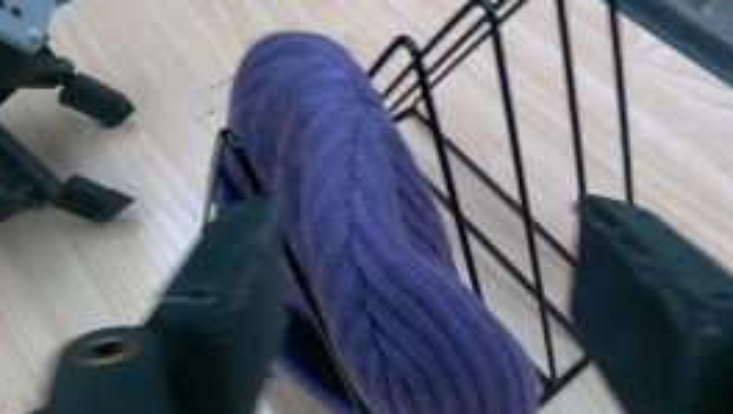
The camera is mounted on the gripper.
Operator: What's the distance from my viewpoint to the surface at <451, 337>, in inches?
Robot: I'd estimate 6.2 in.
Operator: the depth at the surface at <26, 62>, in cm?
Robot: About 30.2 cm from the camera.
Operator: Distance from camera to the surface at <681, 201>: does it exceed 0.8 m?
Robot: No
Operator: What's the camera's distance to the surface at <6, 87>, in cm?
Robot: It's roughly 32.0 cm from the lens.
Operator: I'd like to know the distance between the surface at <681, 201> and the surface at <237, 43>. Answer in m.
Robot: I get 0.319 m.
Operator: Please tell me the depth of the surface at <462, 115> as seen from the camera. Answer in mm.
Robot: The depth is 402 mm.
